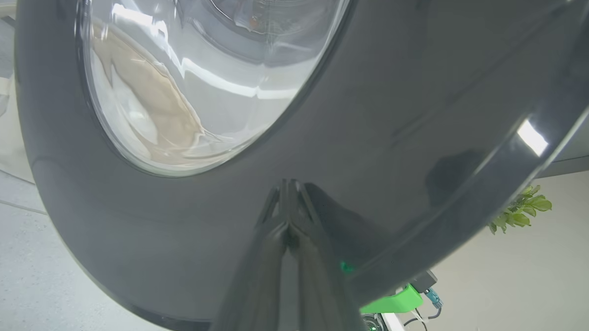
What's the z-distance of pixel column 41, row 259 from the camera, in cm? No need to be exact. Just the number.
44
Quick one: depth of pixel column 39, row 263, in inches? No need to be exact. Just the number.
17
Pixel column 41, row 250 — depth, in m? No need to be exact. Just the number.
0.44
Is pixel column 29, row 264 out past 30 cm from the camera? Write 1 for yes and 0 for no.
1
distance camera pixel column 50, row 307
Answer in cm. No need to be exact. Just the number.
44
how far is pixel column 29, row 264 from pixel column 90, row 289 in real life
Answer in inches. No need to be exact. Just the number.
5
